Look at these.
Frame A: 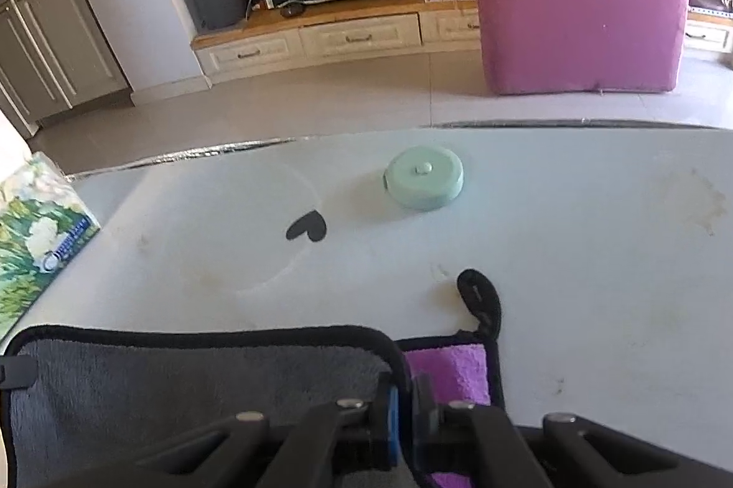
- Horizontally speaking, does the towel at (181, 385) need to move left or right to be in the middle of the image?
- right
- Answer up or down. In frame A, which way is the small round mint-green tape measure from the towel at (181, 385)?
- up
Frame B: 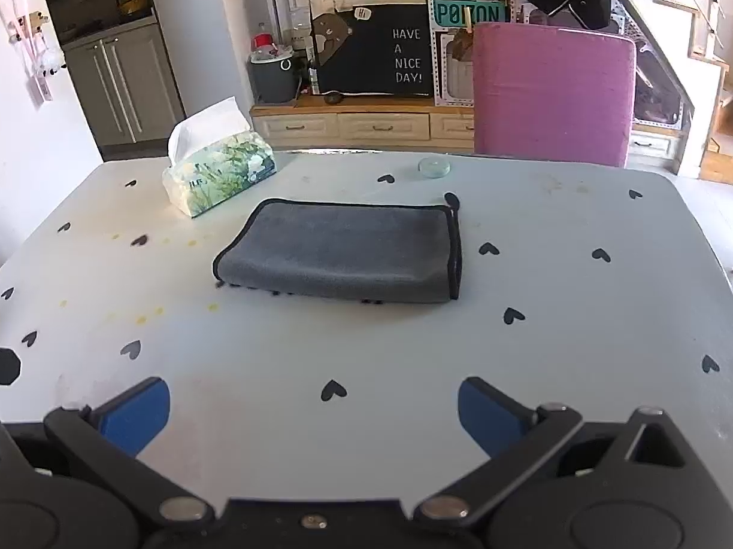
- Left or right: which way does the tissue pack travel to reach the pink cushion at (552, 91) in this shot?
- right
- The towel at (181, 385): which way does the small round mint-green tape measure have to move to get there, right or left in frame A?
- left
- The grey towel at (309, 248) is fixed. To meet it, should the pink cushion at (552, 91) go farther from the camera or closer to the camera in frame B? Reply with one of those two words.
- closer
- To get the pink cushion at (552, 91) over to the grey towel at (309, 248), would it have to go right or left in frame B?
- left
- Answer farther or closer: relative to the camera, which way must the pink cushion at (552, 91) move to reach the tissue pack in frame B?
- closer
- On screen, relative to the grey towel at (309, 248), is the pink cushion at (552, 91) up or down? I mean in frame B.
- up
